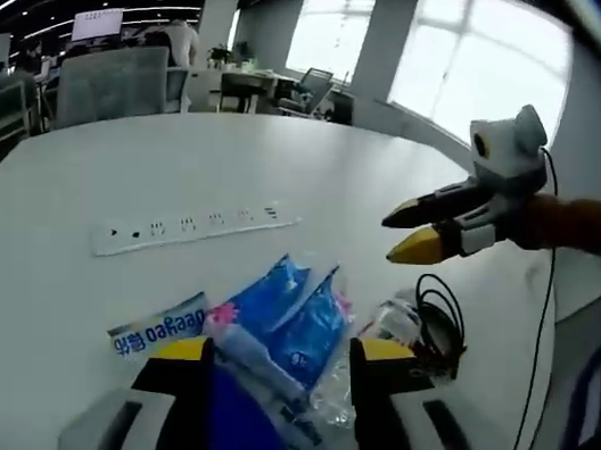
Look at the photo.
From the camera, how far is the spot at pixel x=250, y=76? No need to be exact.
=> Around 254 centimeters.
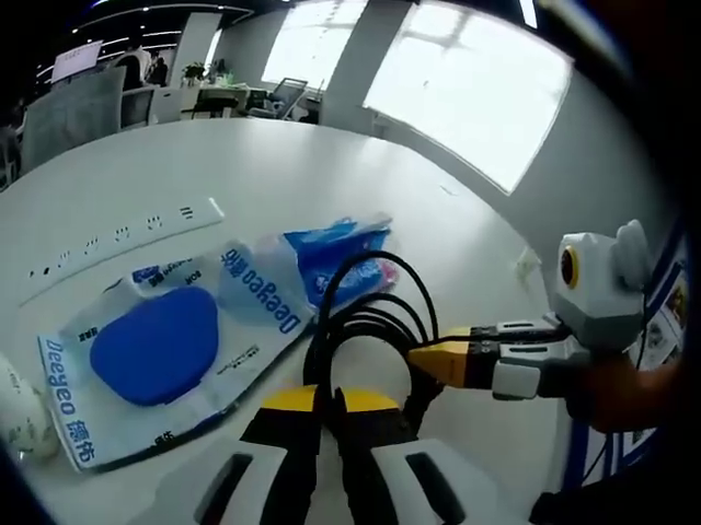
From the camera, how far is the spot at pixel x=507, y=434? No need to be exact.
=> Around 17 centimeters.
